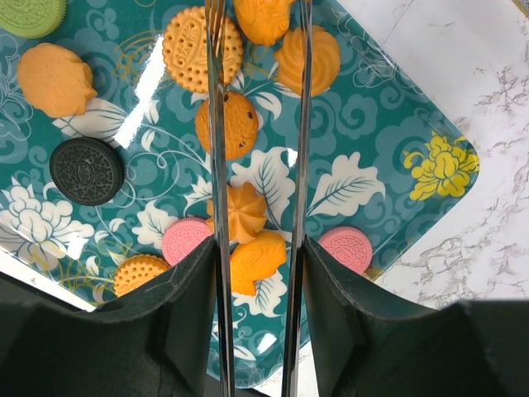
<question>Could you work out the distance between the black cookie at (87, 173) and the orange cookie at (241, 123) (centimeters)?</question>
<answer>11 cm</answer>
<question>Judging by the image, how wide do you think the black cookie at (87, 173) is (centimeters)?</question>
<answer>5 cm</answer>
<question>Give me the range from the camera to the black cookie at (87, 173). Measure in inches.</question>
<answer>8 in</answer>
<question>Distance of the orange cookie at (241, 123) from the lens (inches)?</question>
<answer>8 in</answer>
